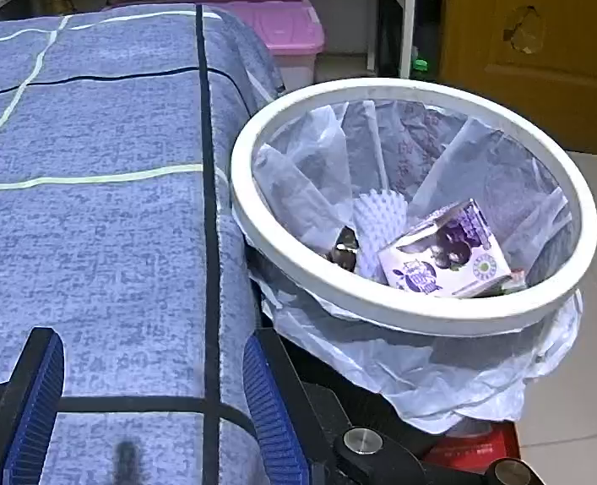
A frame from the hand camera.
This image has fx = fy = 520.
Operator: Which of pixel [306, 117] and pixel [127, 188] is at the greater distance from the camera? Use a full sentence.
Robot: Seen from the camera, of pixel [306, 117] and pixel [127, 188] the further one is pixel [306, 117].
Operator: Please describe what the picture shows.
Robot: The picture shows a gripper beside a surface covered with a blue-grey patterned cloth, next to a lined bin holding a small printed carton, a white foam net and other refuse.
Operator: Say the depth of pixel [51, 158]. Give it in inches. A rough figure will do. Use a full sentence.
Robot: The camera sees pixel [51, 158] at a depth of 12 inches.
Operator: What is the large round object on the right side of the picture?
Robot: It is a waste bin fitted with a plastic bag.
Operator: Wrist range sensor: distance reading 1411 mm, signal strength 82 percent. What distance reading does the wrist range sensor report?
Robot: The wrist range sensor reports a distance reading of 1411 mm.
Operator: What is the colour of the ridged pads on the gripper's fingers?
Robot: The ridged pads on the gripper's fingers are blue.
Operator: Order the purple box near [445, 249] and pixel [211, 44] by distance to the camera: which is closest? Use a full sentence.
Robot: Looking at the purple box near [445, 249] and pixel [211, 44], the camera sits closer to the purple box near [445, 249].
